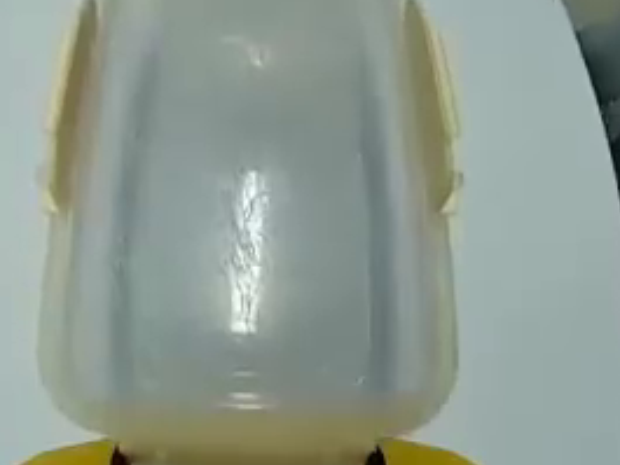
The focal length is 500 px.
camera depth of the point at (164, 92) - 7.0 in
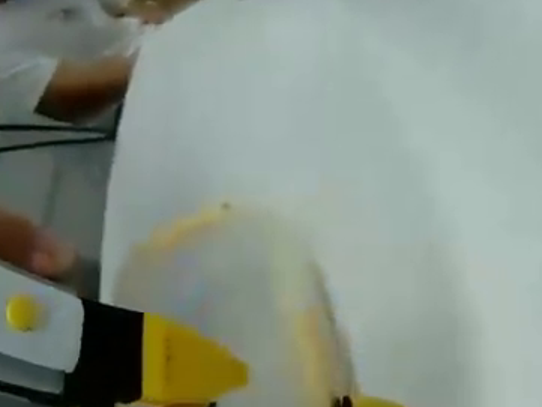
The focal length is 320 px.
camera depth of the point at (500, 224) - 6.3 in
